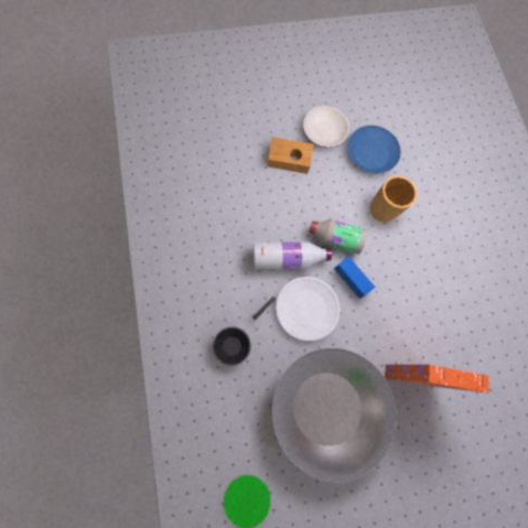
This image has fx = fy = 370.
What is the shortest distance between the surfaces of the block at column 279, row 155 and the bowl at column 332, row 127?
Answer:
1.3 cm
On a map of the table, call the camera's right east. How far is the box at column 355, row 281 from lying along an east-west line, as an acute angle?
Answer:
51 degrees
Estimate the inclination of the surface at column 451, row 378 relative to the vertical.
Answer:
90 degrees
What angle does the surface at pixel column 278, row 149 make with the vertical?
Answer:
90 degrees
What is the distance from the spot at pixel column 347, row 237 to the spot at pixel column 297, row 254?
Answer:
12.9 cm
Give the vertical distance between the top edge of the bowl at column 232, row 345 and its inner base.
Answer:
2.7 cm
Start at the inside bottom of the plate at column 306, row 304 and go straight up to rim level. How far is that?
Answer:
1.0 cm
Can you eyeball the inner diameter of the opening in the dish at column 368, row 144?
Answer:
14.0 cm
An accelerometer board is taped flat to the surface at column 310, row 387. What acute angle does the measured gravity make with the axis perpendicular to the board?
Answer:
0 degrees
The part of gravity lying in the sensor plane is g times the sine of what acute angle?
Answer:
15 degrees
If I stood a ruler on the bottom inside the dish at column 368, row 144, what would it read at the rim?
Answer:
2.1 cm
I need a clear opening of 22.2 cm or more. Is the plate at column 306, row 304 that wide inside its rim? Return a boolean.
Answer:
false
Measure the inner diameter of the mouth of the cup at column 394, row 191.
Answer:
7.2 cm
